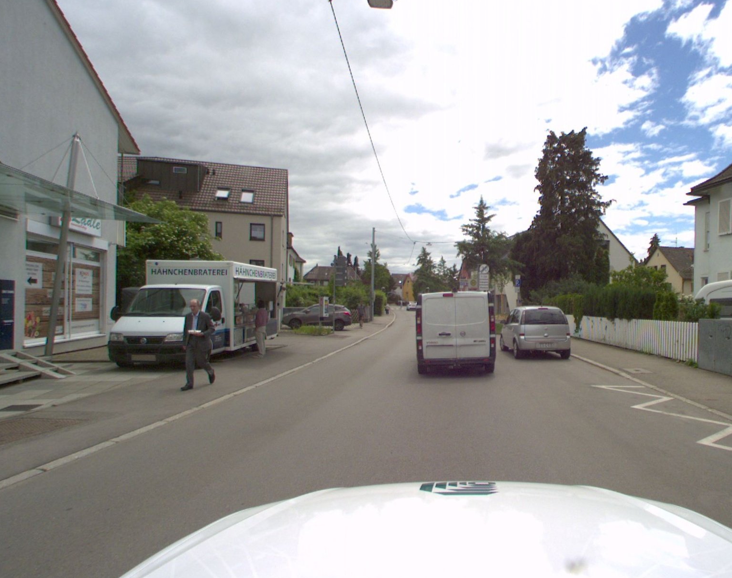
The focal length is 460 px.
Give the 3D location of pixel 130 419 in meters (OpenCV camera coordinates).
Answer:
(-3.18, 1.83, 7.18)

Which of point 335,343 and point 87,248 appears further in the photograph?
point 335,343

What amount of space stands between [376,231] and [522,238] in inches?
574

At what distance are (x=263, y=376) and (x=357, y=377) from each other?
2.17 meters

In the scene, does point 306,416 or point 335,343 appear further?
point 335,343

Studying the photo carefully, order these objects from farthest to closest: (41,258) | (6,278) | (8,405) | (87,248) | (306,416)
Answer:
(87,248) > (41,258) > (6,278) > (8,405) > (306,416)

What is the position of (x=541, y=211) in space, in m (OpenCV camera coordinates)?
(12.34, -5.36, 30.76)

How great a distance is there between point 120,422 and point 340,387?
3.70m

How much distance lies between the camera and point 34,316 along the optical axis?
537 inches

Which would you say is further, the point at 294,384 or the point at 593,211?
the point at 593,211

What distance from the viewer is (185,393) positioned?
9182 mm

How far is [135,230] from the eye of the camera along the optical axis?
92.2ft

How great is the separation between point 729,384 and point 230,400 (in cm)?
939

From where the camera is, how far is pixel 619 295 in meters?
15.2

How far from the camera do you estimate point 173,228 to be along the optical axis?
84.3ft

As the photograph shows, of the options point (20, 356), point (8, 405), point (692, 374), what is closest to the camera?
point (8, 405)

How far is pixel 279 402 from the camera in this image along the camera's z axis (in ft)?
27.0

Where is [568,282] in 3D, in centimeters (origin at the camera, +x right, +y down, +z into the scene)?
(1303, -41, 2780)

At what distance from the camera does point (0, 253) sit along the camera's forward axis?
12029 millimetres

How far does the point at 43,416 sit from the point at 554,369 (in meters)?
9.72

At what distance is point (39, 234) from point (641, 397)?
1453 centimetres

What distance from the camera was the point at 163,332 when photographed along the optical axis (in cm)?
1150

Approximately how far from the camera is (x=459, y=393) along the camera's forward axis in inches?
323
